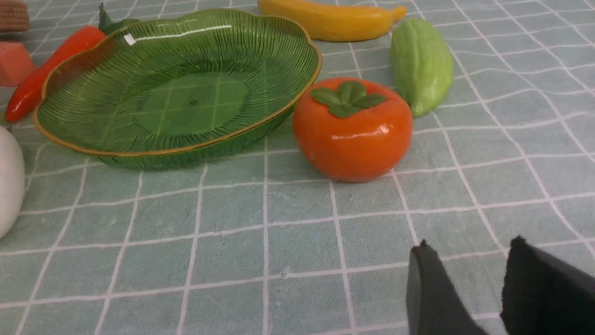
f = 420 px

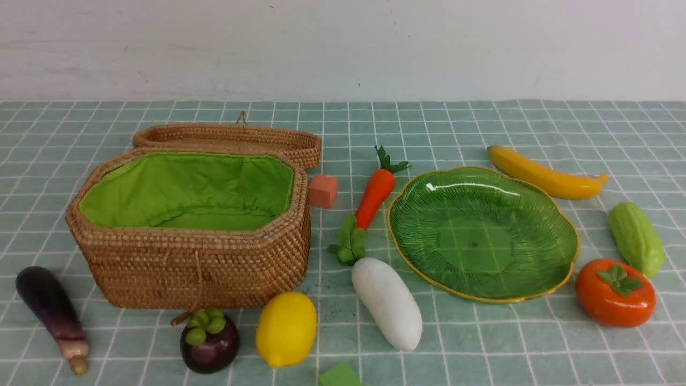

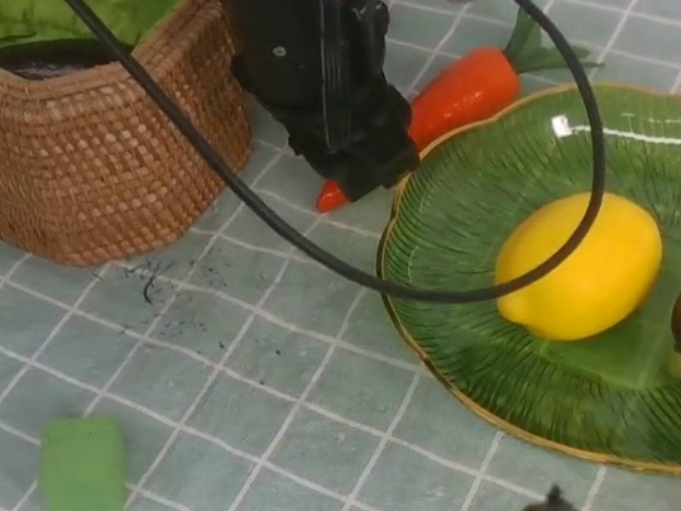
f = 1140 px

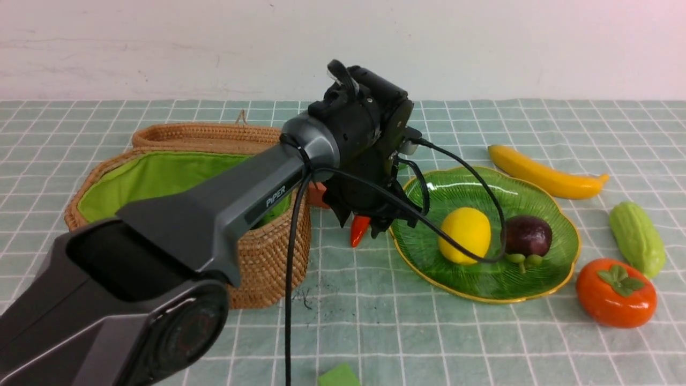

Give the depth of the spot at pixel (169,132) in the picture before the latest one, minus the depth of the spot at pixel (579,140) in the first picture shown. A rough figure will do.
27cm.

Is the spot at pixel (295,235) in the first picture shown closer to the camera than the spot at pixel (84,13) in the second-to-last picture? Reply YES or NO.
YES.

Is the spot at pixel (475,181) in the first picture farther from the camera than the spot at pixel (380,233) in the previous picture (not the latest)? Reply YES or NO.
NO.

